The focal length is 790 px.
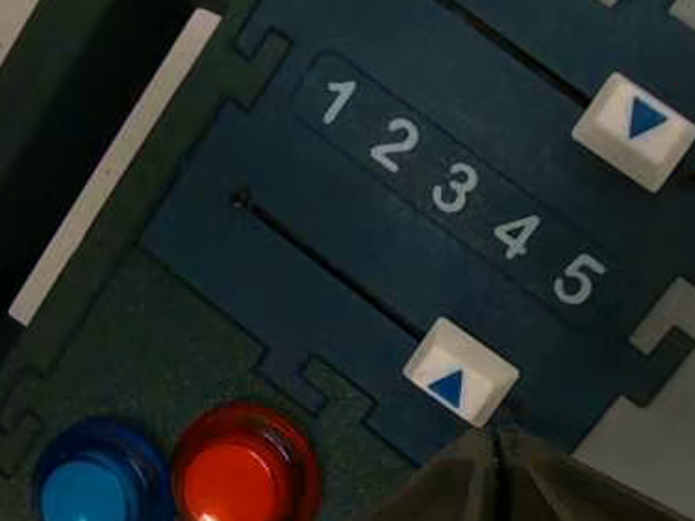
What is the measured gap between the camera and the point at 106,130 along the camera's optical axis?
197 millimetres

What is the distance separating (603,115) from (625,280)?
1.29 inches

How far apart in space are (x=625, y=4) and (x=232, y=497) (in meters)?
0.12

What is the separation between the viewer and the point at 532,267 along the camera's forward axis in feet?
0.49

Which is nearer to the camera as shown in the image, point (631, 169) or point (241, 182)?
point (631, 169)

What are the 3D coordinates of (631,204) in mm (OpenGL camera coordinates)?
(54, 11, -144)

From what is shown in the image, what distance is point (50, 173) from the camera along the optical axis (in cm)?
19.1

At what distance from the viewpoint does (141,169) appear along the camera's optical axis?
0.568ft

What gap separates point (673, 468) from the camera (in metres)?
0.14

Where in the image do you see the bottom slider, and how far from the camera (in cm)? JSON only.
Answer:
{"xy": [460, 381], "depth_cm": 14.1}

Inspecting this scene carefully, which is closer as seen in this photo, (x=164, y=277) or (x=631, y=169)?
(x=631, y=169)

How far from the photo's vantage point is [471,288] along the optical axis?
153mm

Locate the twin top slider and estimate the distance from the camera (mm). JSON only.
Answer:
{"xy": [636, 130], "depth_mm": 130}

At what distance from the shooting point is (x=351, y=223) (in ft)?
0.53

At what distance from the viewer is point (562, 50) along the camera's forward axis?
14.7cm

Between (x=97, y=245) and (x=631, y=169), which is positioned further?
(x=97, y=245)

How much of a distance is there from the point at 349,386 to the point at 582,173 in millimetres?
63

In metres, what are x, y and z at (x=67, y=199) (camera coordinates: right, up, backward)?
(-0.066, 0.014, -0.202)

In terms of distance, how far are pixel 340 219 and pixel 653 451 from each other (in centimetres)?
7.7
